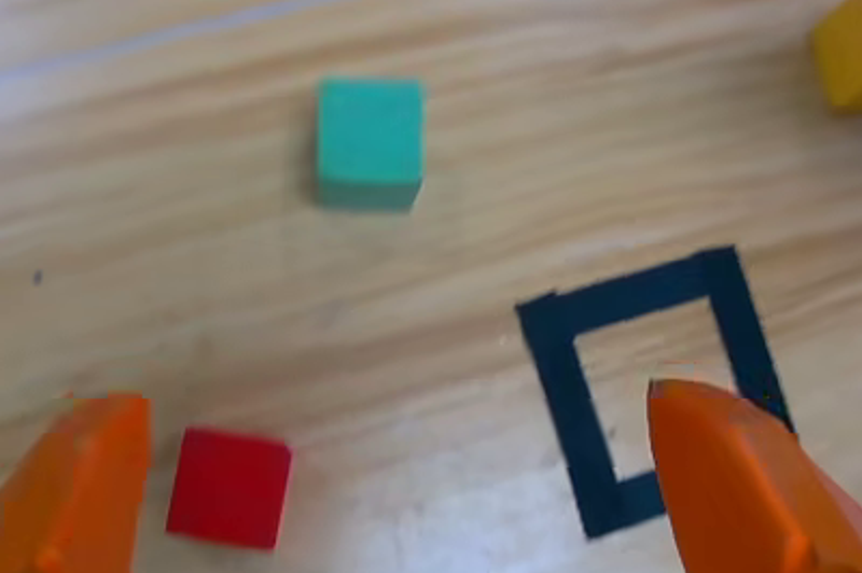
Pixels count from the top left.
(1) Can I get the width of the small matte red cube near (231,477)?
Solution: 1.6in
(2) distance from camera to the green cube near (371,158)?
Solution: 12.7in
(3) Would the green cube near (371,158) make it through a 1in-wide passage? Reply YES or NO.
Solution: NO
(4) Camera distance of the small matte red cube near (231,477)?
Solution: 12.1in
